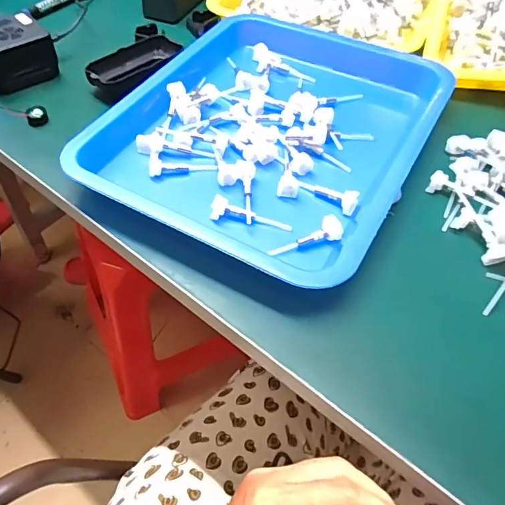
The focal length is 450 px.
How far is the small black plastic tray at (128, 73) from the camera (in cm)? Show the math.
Endpoints: (101, 100), (180, 45)
Actual size ≈ 11.0 cm
Apparent size = sqrt((180 - 101)^2 + (100 - 45)^2) = 96 px
Depth = focal length * actual size / apparent size = 450 * 11.0 / 96 = 51.6 cm
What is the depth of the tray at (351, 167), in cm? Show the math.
Endpoints: (70, 139), (354, 273)
Actual size ≈ 30.2 cm
Apparent size = sqrt((354 - 70)^2 + (273 - 139)^2) = 314 px
Depth = focal length * actual size / apparent size = 450 * 30.2 / 314 = 43.3 cm
